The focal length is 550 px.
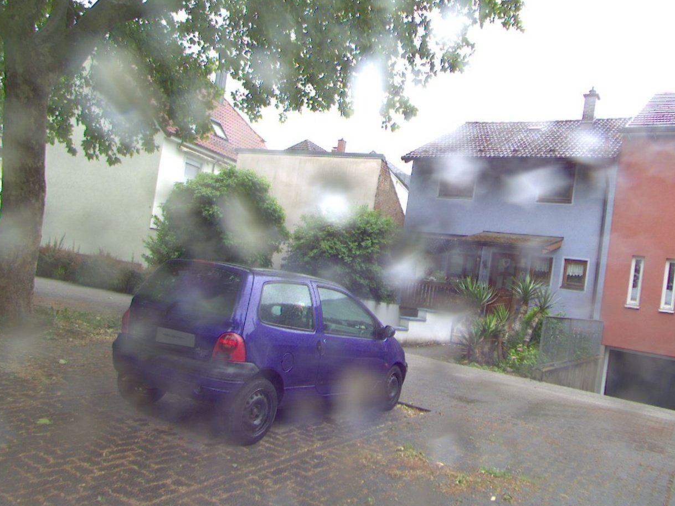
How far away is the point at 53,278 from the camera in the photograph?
769 inches

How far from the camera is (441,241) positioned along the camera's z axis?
800 inches

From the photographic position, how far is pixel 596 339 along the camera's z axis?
14.5 m

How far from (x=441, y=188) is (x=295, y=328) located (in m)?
14.9

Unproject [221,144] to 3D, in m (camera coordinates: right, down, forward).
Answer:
(-6.29, -5.68, 30.86)

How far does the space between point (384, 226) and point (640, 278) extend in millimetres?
8049

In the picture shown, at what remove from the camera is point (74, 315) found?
393 inches

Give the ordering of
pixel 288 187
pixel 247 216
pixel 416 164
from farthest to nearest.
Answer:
pixel 288 187 > pixel 416 164 > pixel 247 216

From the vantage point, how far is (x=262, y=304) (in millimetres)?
4775

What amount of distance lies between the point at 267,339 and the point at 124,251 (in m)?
24.9

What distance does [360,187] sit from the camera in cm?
2157

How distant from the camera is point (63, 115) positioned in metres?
13.3

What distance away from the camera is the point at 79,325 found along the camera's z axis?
8.87 metres

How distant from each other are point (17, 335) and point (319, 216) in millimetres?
15138

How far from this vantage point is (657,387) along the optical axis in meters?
14.5

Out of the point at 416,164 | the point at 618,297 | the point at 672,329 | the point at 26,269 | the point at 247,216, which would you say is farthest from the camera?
the point at 416,164

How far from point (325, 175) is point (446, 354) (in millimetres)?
11531

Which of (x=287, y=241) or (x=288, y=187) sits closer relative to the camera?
(x=287, y=241)

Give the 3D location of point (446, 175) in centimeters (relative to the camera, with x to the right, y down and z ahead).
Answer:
(383, -264, 1907)

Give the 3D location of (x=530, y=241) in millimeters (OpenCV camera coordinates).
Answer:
(5649, -326, 15580)

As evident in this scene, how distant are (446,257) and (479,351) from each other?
8.77 meters

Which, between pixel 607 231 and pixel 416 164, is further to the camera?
pixel 416 164
